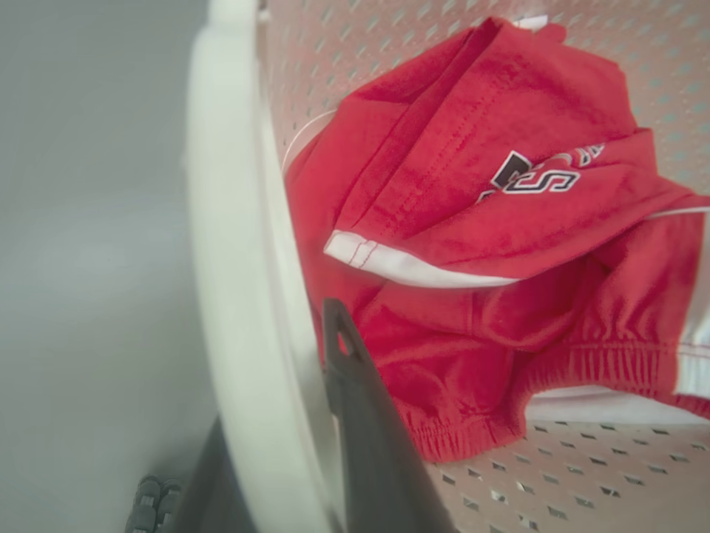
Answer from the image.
The distance from the camera to the point at (34, 370) is 0.295 m.
In this image, the depth of the point at (77, 131) is roughly 0.303 m.
The range from the camera to the point at (474, 274) is 0.182 m.
The point at (66, 86) sits 0.297 m from the camera.
The point at (53, 157) sits 0.296 m from the camera.
The point at (476, 230) has a depth from the camera of 0.181 m.
The range from the camera to the point at (172, 263) is 0.336 m.
